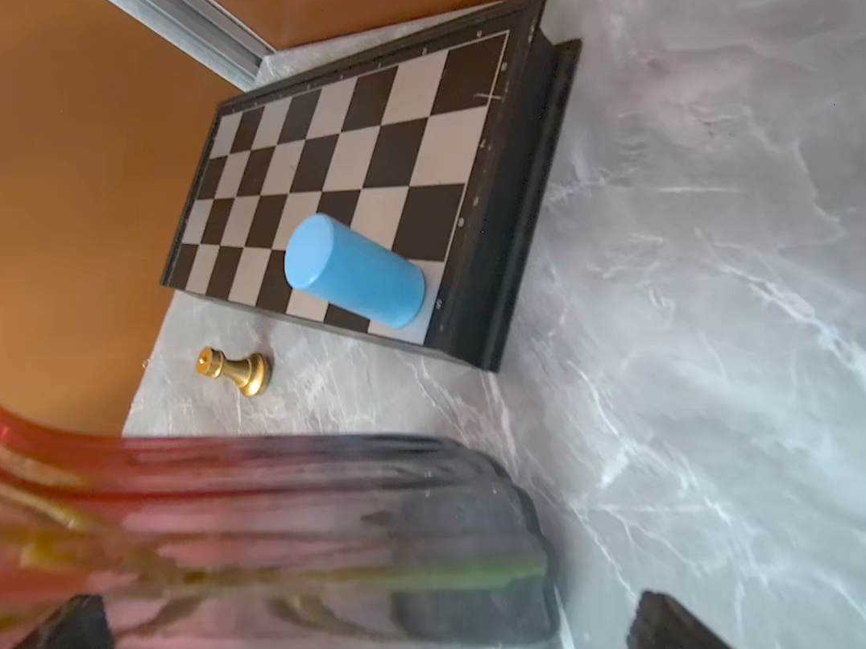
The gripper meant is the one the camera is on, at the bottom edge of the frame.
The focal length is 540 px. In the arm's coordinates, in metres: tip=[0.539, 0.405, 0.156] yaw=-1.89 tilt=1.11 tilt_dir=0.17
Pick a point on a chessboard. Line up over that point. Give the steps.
Chessboard: pixel (404, 140)
Going straight down, the gripper lands at: (645, 613)
Gap right in the image ≈ -0.063 m
Gap up in the image ≈ 0.203 m
Image right, in the arm's axes = (cos(yaw), sin(yaw)) = (cos(-1.89), sin(-1.89)) = (-0.314, -0.949)
Image up, in the arm's axes = (-sin(yaw), cos(yaw)) = (0.949, -0.314)
Move = gap right × image right + gap up × image up = -0.063 × (-0.314, -0.949) + 0.203 × (0.949, -0.314) = (0.212, -0.004) m
Target = tip + move = (0.539, 0.405) + (0.212, -0.004) = (0.751, 0.401) m
Length of the move = √(0.212² + (-0.004)²) = 0.212 m
Lined up before the move (within 0.02 m)? 0.212 ≥ 0.02, so no
